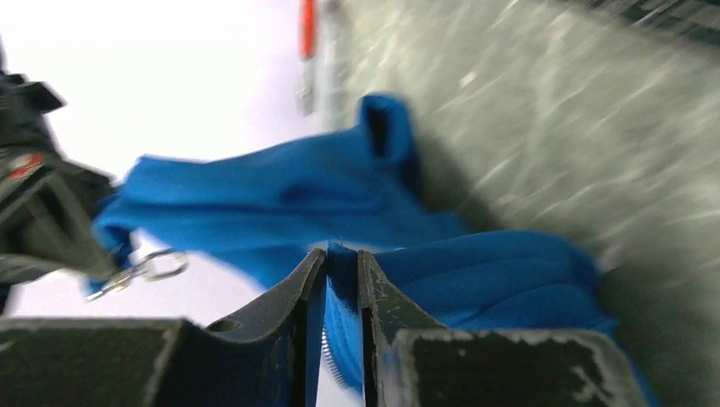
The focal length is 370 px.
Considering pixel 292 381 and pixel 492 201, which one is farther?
pixel 492 201

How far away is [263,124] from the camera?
79.9 centimetres

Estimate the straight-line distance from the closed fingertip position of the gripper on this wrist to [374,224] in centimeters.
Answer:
12.1

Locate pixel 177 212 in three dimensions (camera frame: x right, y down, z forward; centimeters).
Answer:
(-11.3, 0.4, 22.6)

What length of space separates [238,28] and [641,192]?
2.201ft

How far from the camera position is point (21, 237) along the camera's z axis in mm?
236

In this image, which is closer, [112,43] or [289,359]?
[289,359]

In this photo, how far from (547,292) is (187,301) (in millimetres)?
835

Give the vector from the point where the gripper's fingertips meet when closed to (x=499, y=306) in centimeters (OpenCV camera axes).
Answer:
(7.2, 3.0, 2.3)

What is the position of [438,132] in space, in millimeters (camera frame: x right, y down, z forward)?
(79, -73, 366)

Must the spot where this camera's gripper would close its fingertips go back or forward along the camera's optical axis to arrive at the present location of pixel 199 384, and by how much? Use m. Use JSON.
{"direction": "back", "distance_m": 0.109}

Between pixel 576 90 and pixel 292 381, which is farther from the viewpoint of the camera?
pixel 576 90

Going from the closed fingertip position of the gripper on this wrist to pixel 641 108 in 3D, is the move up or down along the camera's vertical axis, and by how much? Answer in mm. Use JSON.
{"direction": "up", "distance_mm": 68}

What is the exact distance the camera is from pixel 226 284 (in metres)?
0.878

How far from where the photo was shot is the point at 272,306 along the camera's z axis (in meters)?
0.082

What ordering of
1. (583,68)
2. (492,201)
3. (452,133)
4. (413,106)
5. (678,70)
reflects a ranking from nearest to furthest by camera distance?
(678,70), (583,68), (492,201), (452,133), (413,106)

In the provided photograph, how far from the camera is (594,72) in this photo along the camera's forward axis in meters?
0.206

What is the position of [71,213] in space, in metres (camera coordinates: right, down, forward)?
(-0.183, 0.005, 0.231)

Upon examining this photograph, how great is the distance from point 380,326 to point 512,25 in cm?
26.1

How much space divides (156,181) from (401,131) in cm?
26.2

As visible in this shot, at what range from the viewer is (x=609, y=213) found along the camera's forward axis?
0.694 ft

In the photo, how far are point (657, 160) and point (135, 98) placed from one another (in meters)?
0.773

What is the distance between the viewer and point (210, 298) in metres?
0.846

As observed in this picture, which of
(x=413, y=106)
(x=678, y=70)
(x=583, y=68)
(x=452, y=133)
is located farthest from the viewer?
(x=413, y=106)

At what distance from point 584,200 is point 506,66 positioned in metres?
0.112

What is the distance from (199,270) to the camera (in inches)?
35.35

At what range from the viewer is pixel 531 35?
9.52 inches
